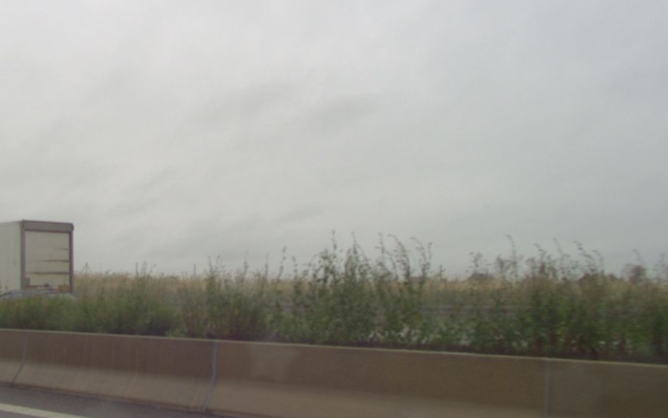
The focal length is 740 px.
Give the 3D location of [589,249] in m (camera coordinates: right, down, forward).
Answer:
(2.44, 0.42, 8.02)

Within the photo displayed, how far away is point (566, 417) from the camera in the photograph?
21.1ft

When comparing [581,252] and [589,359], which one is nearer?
[589,359]

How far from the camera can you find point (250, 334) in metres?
9.17

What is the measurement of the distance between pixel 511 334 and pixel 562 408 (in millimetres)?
1558

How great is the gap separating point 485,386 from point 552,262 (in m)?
2.31

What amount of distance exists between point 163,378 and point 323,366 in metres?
2.16

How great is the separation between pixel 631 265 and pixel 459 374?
205 centimetres

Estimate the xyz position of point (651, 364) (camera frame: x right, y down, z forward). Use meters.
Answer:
(2.66, 1.32, 7.03)

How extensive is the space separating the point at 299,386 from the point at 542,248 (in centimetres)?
285

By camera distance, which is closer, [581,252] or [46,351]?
[581,252]

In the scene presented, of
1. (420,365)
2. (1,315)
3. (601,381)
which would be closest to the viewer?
(601,381)

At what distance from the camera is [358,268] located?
9090mm

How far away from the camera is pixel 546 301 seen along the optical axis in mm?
7483

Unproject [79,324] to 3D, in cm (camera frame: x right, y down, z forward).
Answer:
(-363, 160, 1016)

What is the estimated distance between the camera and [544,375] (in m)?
6.59

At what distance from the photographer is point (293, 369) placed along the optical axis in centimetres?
773

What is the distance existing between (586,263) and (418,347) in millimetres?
1777

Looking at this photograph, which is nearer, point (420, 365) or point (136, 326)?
point (420, 365)

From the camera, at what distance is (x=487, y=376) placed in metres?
6.80

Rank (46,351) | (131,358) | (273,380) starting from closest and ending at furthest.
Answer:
1. (273,380)
2. (131,358)
3. (46,351)

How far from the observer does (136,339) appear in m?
9.65

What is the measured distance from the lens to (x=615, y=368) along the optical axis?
21.1 feet
